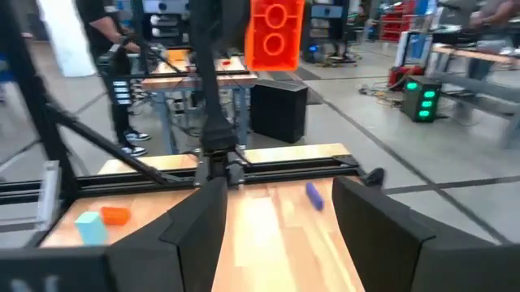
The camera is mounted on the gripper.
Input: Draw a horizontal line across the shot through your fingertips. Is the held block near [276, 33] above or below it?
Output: Above.
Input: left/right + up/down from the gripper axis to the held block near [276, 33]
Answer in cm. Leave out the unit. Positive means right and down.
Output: [0.1, -6.3]
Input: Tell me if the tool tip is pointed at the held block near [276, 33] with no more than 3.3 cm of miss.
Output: No.
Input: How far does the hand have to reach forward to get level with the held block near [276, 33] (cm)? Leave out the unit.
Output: 8.9
